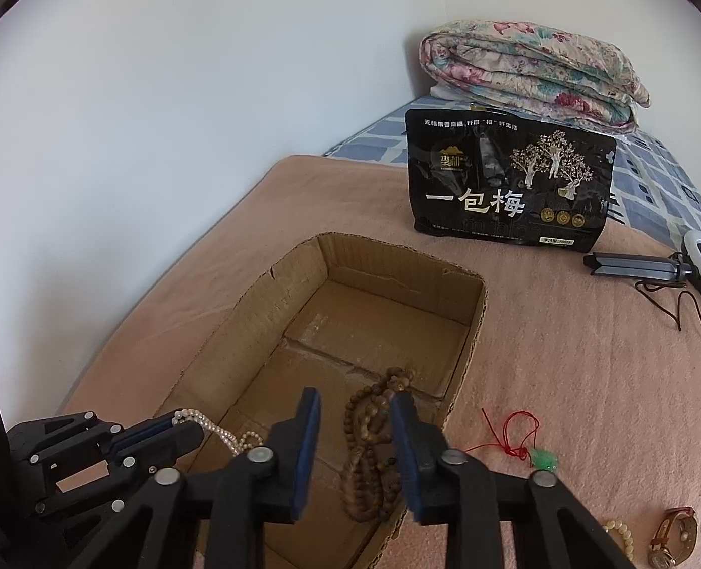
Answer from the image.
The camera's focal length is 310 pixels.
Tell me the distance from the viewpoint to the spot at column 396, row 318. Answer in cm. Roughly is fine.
28
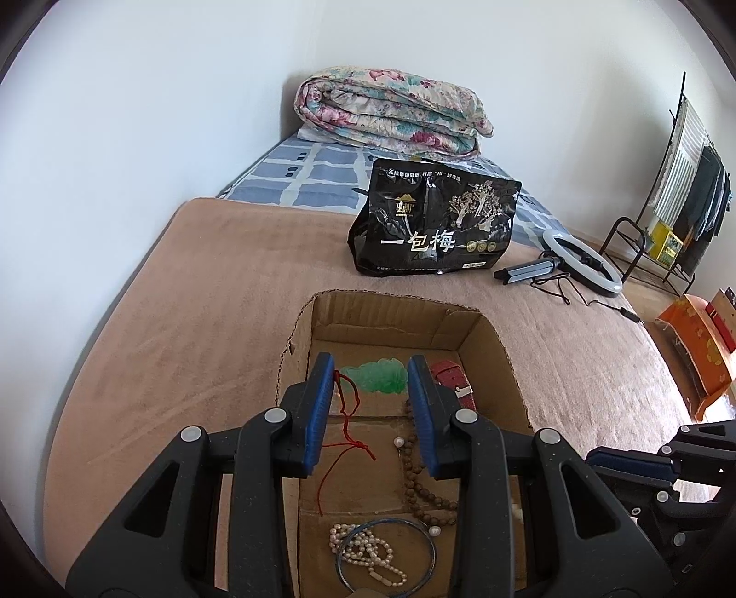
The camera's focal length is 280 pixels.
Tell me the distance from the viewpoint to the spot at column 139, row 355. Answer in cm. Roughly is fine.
21
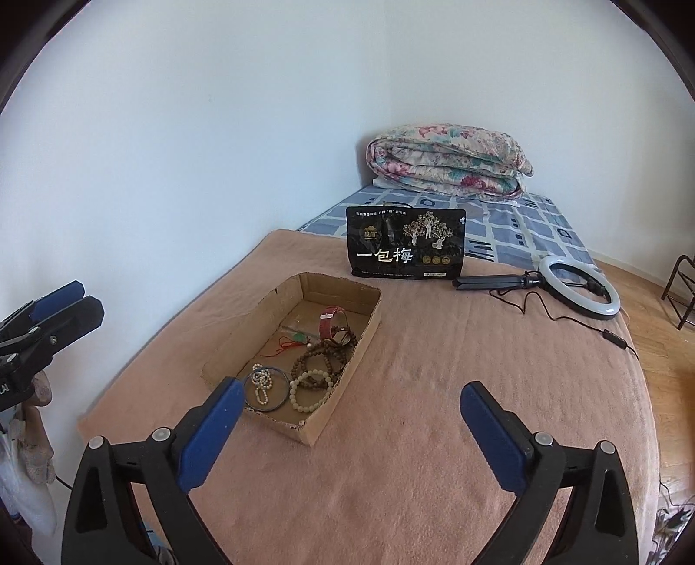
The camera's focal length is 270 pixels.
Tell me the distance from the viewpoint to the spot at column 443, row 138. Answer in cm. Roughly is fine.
91
